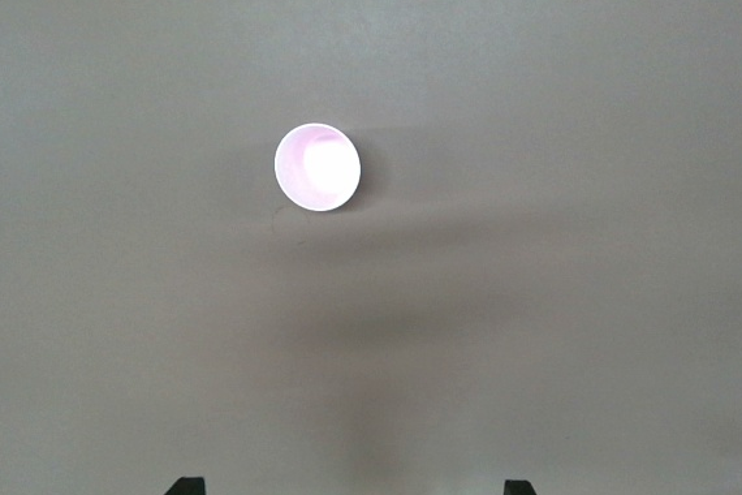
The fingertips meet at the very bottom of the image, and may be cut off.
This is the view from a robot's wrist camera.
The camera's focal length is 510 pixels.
Prompt: What's the along-axis gap between the gripper tips and the pink cup? (in inches) Number only.
Response: 14.1

Prompt: left/right + up/down from the gripper axis to the pink cup
(in inches)
Response: left 2.5 / up 6.8

